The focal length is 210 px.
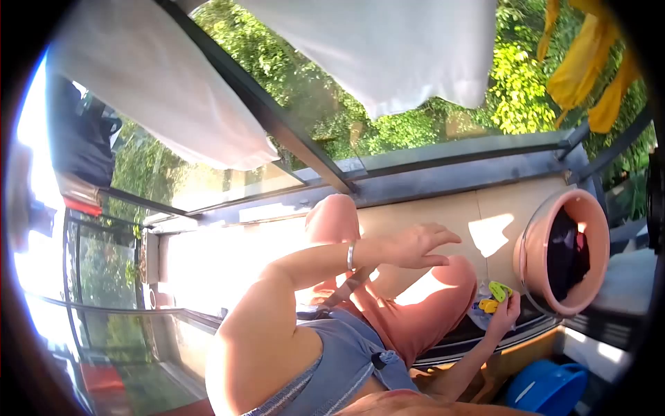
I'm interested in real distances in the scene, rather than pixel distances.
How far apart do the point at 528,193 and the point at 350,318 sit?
2.376ft

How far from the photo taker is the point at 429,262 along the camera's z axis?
11.86 inches

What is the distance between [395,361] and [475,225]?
0.623 metres

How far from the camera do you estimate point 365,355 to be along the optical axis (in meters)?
0.228

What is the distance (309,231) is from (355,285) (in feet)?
0.627

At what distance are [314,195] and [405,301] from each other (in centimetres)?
52.8

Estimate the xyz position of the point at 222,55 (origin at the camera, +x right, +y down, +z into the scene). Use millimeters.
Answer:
(-162, -206, 215)

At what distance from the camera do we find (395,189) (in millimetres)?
725

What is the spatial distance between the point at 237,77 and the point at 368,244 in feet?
1.064

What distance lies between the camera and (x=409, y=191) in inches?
27.76

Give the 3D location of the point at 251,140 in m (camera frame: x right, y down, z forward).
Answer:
(-0.149, -0.105, 0.338)

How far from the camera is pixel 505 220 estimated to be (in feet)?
1.917

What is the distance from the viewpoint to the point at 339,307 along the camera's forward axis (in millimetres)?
451

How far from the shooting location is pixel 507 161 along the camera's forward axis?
0.561 metres

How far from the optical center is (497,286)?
30.7 centimetres

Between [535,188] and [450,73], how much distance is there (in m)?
0.659

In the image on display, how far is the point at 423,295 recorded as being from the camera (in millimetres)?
441

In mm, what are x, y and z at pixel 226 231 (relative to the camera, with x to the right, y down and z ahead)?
(-588, 159, 1008)
